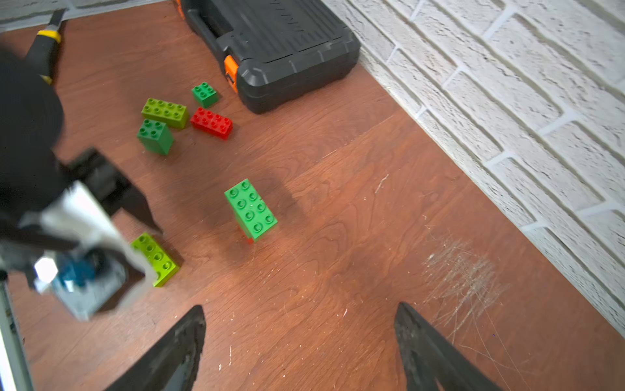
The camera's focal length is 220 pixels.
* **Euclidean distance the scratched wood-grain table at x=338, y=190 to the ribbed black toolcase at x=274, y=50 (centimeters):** 26
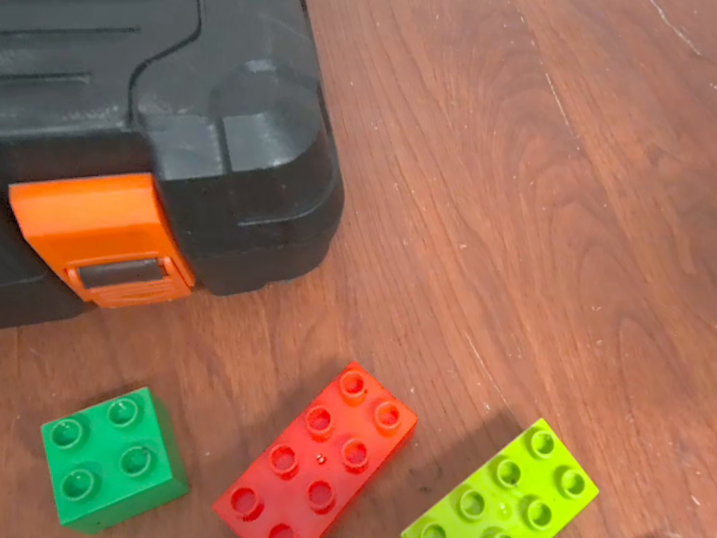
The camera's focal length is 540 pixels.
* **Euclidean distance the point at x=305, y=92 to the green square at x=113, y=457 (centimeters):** 12
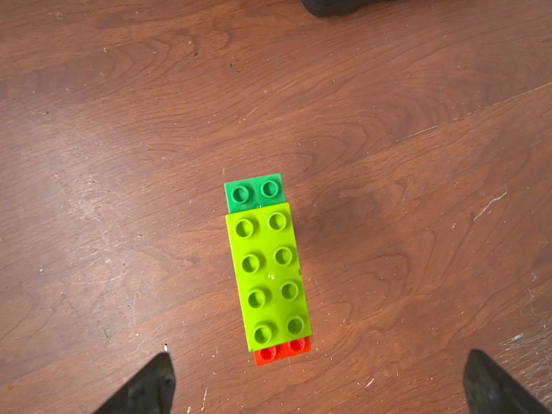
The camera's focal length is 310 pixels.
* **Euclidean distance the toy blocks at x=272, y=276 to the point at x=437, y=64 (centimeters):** 30
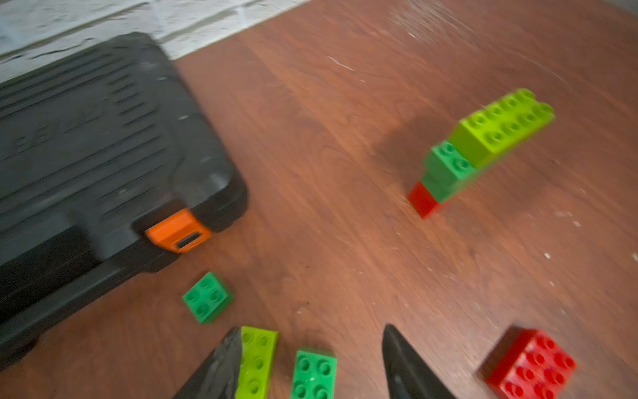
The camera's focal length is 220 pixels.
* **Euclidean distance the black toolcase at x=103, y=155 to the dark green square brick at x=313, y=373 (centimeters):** 27
